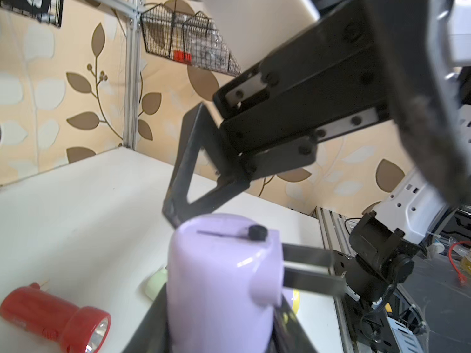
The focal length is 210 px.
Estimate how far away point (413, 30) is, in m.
0.07
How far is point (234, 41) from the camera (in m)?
0.13
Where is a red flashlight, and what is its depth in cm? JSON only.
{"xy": [38, 311], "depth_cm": 24.6}
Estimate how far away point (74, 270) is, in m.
0.33
